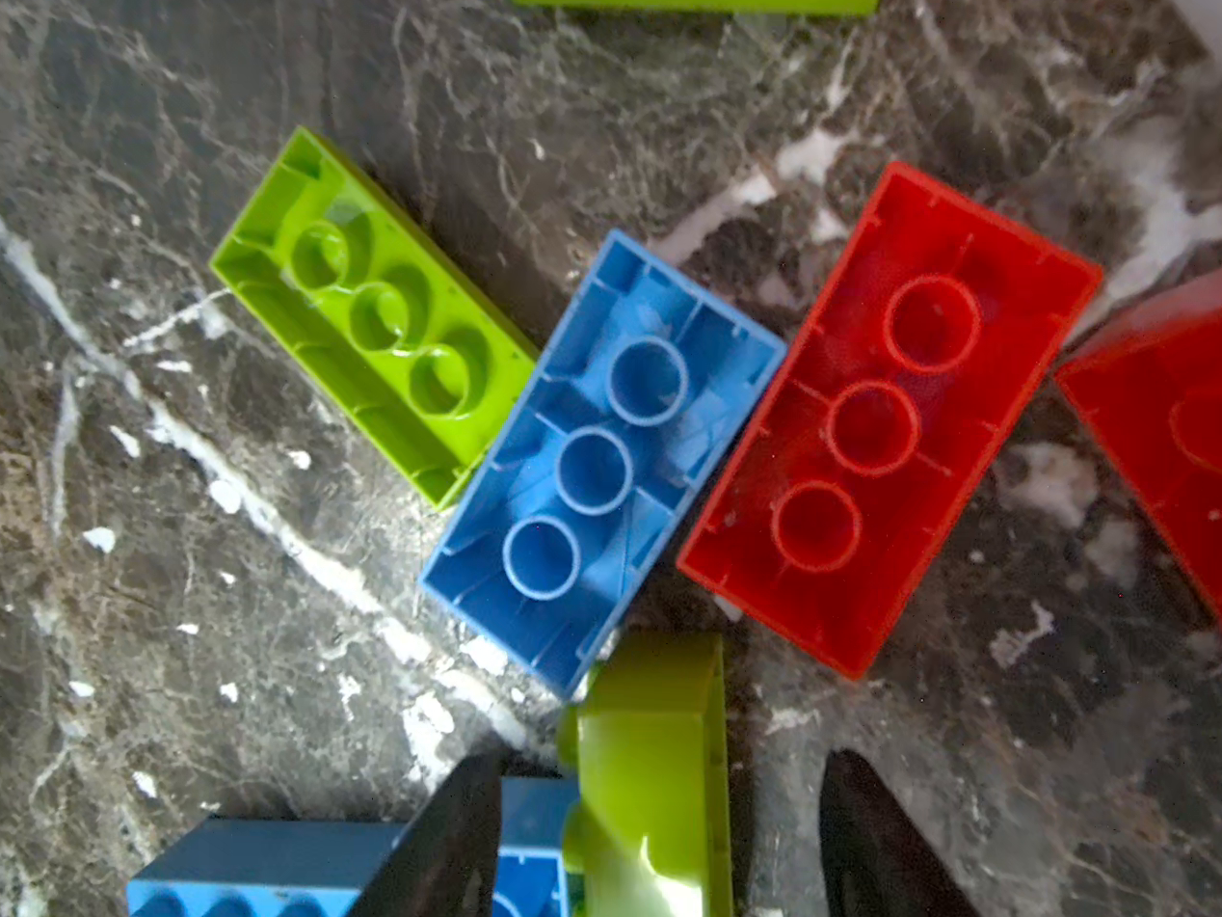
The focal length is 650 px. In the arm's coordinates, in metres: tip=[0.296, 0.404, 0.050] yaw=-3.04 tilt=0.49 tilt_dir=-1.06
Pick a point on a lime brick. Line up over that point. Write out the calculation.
Lime brick: pixel (653, 819)
Spot straight below the gripper: (649, 782)
Offset right in the image ≈ 0.000 m
Offset up in the image ≈ -0.006 m
Image right, in the arm's axes = (cos(yaw), sin(yaw)) = (cos(-3.04), sin(-3.04)) = (-0.995, -0.101)
Image up, in the arm's axes = (-sin(yaw), cos(yaw)) = (0.101, -0.995)
Move = offset right * image right + offset up * image up = 0.000 * (-0.995, -0.101) + (-0.006) * (0.101, -0.995) = (-0.001, 0.006) m
Target = tip + move = (0.296, 0.404) + (-0.001, 0.006) = (0.295, 0.410) m
Length of the move = sqrt((-0.001)^2 + 0.006^2) = 0.006 m
Lined up before the move (within 0.02 m)? 0.006 < 0.02, so yes
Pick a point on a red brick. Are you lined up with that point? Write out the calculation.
Red brick: pixel (889, 418)
Spot straight below the gripper: (649, 782)
Offset right in the image ≈ 0.035 m
Offset up in the image ≈ 0.050 m
Image right, in the arm's axes = (cos(yaw), sin(yaw)) = (cos(-3.04), sin(-3.04)) = (-0.995, -0.101)
Image up, in the arm's axes = (-sin(yaw), cos(yaw)) = (0.101, -0.995)
Move = offset right * image right + offset up * image up = 0.035 * (-0.995, -0.101) + 0.050 * (0.101, -0.995) = (-0.030, -0.053) m
Target = tip + move = (0.296, 0.404) + (-0.030, -0.053) = (0.266, 0.351) m
Length of the move = sqrt((-0.030)^2 + (-0.053)^2) = 0.061 m
Lined up (within 0.02 m)? 0.061 >= 0.02, so no
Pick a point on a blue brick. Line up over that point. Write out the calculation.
Blue brick: pixel (602, 460)
Spot straight below the gripper: (649, 782)
Offset right in the image ≈ -0.011 m
Offset up in the image ≈ 0.042 m
Image right, in the arm's axes = (cos(yaw), sin(yaw)) = (cos(-3.04), sin(-3.04)) = (-0.995, -0.101)
Image up, in the arm's axes = (-sin(yaw), cos(yaw)) = (0.101, -0.995)
Move = offset right * image right + offset up * image up = -0.011 * (-0.995, -0.101) + 0.042 * (0.101, -0.995) = (0.015, -0.041) m
Target = tip + move = (0.296, 0.404) + (0.015, -0.041) = (0.311, 0.363) m
Length of the move = sqrt(0.015^2 + (-0.041)^2) = 0.044 m
Lined up before the move (within 0.02 m)? 0.044 >= 0.02, so no
